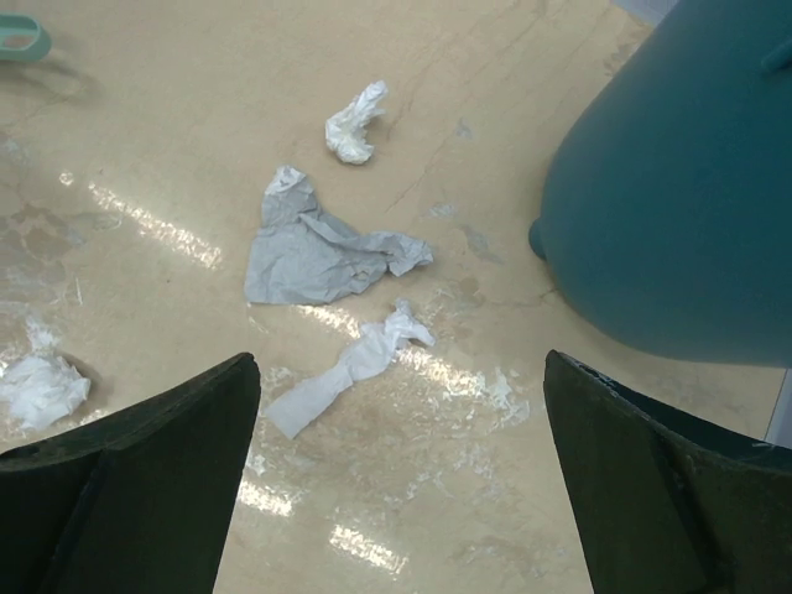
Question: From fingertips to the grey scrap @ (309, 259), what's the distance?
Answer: 22.2 centimeters.

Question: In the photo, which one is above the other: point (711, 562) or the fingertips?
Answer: The fingertips appear above point (711, 562) in the photo.

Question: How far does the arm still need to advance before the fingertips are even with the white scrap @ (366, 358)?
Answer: Around 11.4 centimeters to go.

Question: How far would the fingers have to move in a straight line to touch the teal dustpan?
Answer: Around 34.9 centimeters, I'd say.

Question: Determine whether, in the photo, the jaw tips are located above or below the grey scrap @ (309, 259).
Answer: The jaw tips appear below the grey scrap @ (309, 259) in the photo.

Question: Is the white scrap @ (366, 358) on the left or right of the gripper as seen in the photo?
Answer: From what I can see, left.

